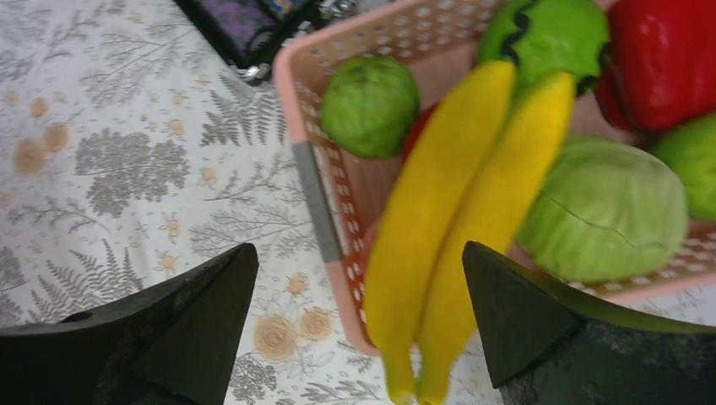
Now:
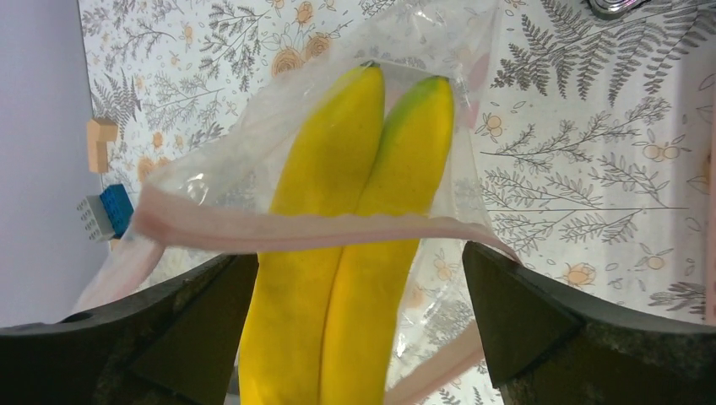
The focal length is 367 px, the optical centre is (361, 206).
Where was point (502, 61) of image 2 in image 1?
[204, 125]
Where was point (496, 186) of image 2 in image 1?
[221, 226]
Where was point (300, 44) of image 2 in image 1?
[38, 135]
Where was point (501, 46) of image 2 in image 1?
[200, 114]
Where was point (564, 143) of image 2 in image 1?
[260, 180]
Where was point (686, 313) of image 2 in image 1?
hidden
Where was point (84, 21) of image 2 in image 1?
out of view
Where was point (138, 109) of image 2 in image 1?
out of view
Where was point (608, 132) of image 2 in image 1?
[285, 165]
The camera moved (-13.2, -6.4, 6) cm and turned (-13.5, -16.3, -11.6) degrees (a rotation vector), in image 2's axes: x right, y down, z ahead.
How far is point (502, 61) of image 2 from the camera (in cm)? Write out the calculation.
Same point in image 1: (204, 125)
Lens distortion: small
Corrected for the turn = (204, 125) rotated by (13.5, 16.3, 11.6) degrees = (336, 16)
Shift in x = 336 − 502 = -166 px
Pixels from centre = 336 − 361 = -25 px
Depth = (focal length × move right − pixels from centre × move ahead) ÷ shift = (367 × (-13.2) − (-25) × 6) ÷ (-166) = (-4844.4 − (-150)) ÷ (-166) = -4694.4 ÷ (-166) = 28.3 cm
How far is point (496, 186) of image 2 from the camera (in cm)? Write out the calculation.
Same point in image 1: (221, 226)
Lens distortion: small
Corrected for the turn = (221, 226) rotated by (13.5, 16.3, 11.6) degrees = (337, 123)
Shift in x = 337 − 496 = -159 px
Pixels from centre = 337 − 361 = -24 px
Depth = (focal length × move right − pixels from centre × move ahead) ÷ shift = (367 × (-13.2) − (-24) × 6) ÷ (-159) = (-4844.4 − (-144)) ÷ (-159) = -4700.4 ÷ (-159) = 29.6 cm
